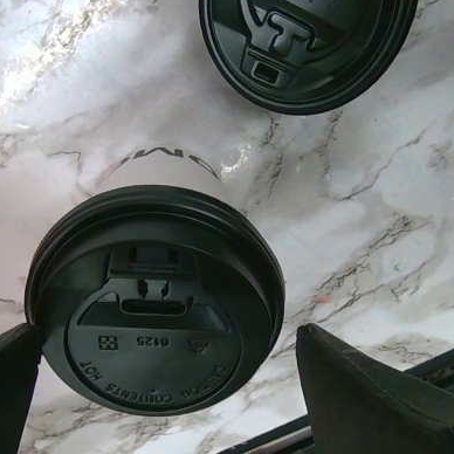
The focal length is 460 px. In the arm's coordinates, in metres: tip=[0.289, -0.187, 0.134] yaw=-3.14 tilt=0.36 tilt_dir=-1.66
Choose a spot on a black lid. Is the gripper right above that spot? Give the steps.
Black lid: at (298, 49)
Going straight down, the gripper lands at: (167, 330)
Error right in the picture ≈ 0.062 m
Error up in the picture ≈ 0.076 m
Picture right, in the arm's axes = (cos(yaw), sin(yaw)) = (cos(-3.14), sin(-3.14)) = (-1.000, -0.002)
Picture up, in the arm's axes = (-sin(yaw), cos(yaw)) = (0.002, -1.000)
Move = error right × picture right + error up × picture up = 0.062 × (-1.000, -0.002) + 0.076 × (0.002, -1.000) = (-0.062, -0.076) m
Target = tip + move = (0.289, -0.187) + (-0.062, -0.076) = (0.227, -0.263) m
Distance to move = √((-0.062)² + (-0.076)²) = 0.098 m
Lined up (within 0.02 m)? 0.098 ≥ 0.02, so no
